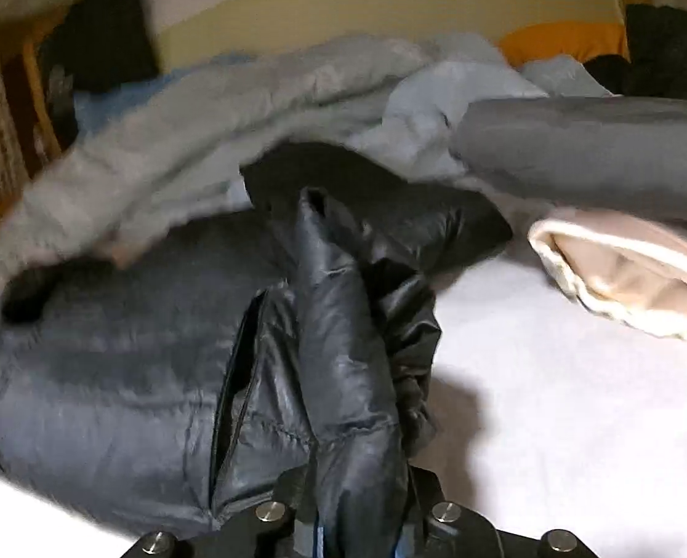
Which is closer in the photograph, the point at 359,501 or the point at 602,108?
the point at 359,501

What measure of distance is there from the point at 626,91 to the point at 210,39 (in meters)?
1.072

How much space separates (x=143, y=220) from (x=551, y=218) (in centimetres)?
72.5

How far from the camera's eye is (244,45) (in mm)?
943

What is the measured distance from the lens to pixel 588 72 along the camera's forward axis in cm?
59.0

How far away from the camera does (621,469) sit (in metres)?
0.121

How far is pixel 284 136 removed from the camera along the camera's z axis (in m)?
0.673

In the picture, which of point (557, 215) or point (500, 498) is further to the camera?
point (557, 215)

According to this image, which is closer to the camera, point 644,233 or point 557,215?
point 644,233

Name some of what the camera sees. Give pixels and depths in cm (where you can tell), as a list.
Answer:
- white bed sheet [574, 392]: 16.8 cm
- grey cushion-like roll [653, 159]: 15.0 cm
- folded cream blanket [684, 301]
- dark puffer jacket [112, 368]

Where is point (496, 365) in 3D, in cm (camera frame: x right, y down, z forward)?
(8.8, 4.8, 20.1)

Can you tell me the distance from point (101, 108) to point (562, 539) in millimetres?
1394

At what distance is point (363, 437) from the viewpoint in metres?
0.083

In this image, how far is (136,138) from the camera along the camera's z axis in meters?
0.719

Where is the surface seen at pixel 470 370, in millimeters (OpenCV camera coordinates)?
(73, 51, 204)

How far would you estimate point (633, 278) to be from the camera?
0.661 ft

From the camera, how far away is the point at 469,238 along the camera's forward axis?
0.909 ft

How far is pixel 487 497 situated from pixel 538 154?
19.2cm
